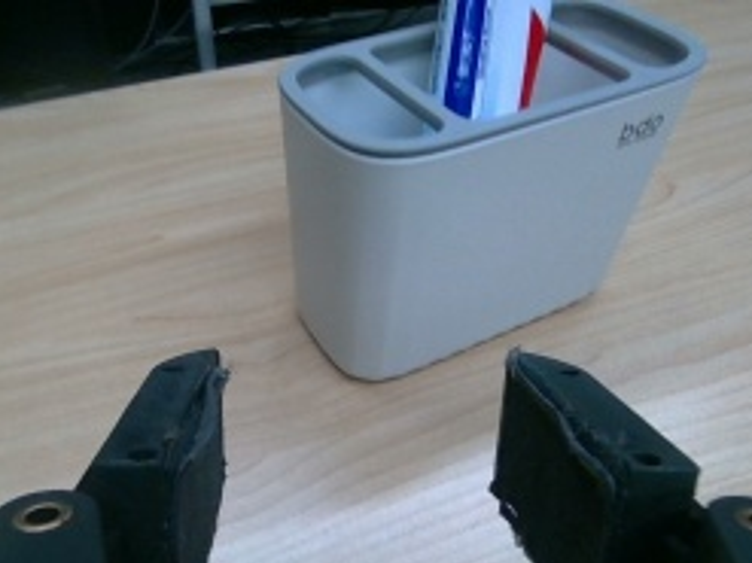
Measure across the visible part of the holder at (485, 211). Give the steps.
Real span ≈ 15.1 cm
Edges: (295, 238), (691, 83)
Span in pixels = √((691 - 295)² + (238 - 83)²) = 425 px
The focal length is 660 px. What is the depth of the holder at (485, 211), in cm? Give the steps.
Distance from the camera = focal length × real span / span in pixels = 660 × 15.1 / 425 = 23.4 cm
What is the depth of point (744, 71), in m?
0.46
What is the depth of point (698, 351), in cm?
29.2
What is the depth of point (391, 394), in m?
0.28
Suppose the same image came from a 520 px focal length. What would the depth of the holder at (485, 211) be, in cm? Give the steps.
Distance from the camera = focal length × real span / span in pixels = 520 × 15.1 / 425 = 18.5 cm
